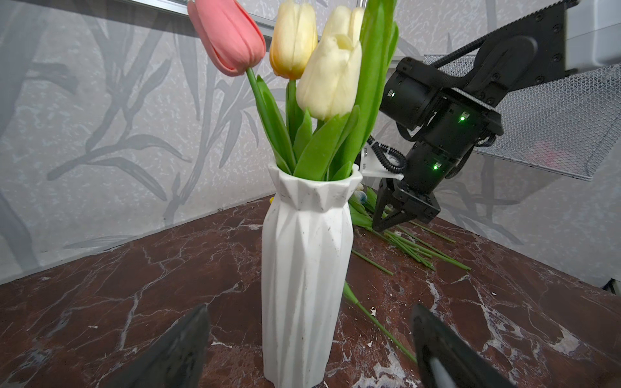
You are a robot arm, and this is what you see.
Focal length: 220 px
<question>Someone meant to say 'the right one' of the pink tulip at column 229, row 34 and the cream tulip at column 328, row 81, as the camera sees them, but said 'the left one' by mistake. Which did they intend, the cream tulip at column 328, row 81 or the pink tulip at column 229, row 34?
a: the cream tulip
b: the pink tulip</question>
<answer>a: the cream tulip</answer>
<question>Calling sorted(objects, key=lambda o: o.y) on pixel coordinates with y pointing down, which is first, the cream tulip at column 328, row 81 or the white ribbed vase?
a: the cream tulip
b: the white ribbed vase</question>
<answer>a: the cream tulip</answer>
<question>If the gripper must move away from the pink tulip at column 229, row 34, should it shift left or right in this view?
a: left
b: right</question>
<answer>b: right</answer>
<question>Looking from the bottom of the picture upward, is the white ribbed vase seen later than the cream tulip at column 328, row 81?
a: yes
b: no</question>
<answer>b: no</answer>
